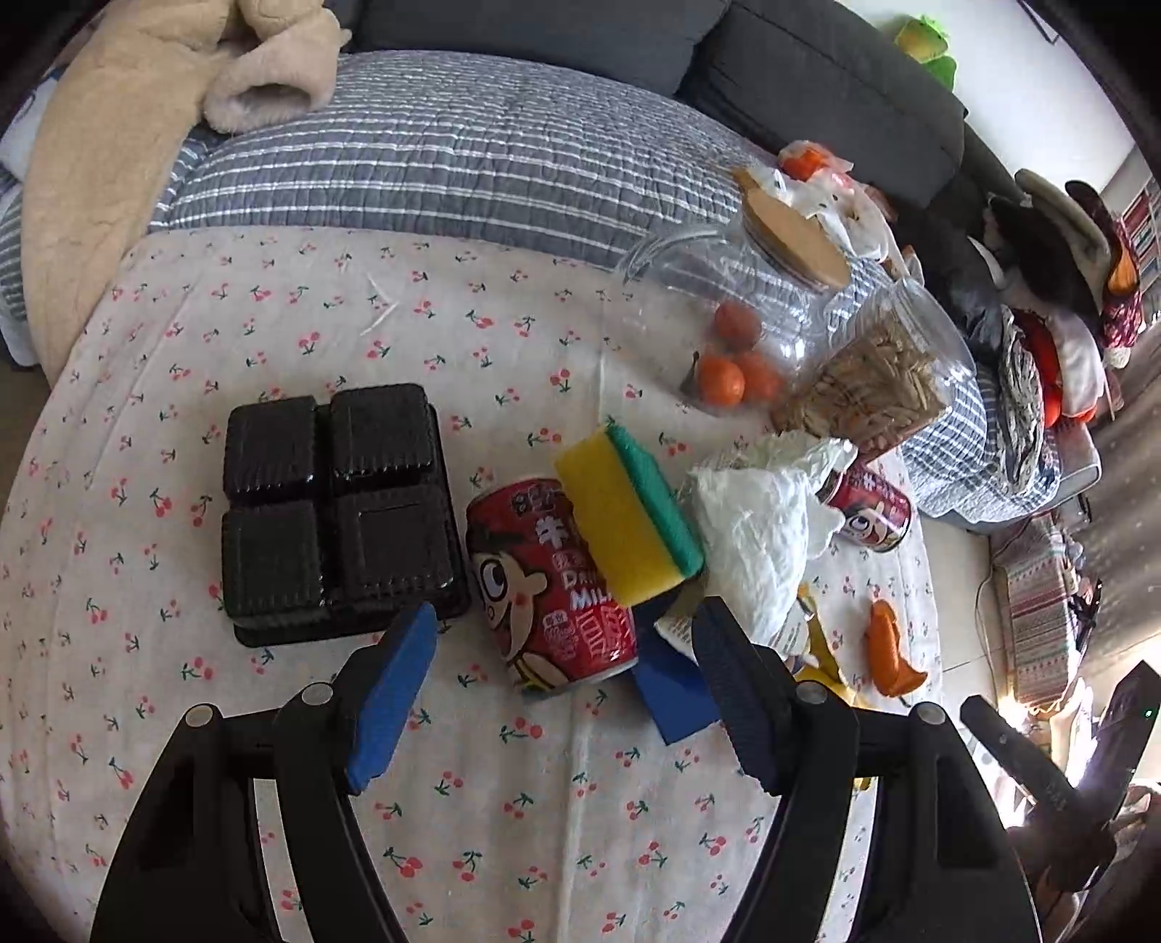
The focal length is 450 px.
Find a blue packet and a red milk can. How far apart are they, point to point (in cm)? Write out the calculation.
Blue packet: at (672, 690), depth: about 18.0 cm
Red milk can: at (552, 581), depth: about 16.1 cm
Offset across the image: about 7.6 cm
Depth offset = 18.0 - 16.1 = 1.9 cm
Distance = sqrt(offset across the image^2 + depth offset^2) = sqrt(7.6^2 + 1.9^2) = 7.8 cm
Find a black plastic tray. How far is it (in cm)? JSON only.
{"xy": [334, 508], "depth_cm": 16.5}
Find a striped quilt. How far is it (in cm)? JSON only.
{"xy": [436, 160], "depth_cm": 26.6}
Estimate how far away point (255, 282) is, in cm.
22.6
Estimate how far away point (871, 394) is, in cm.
24.4
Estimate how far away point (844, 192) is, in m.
0.458
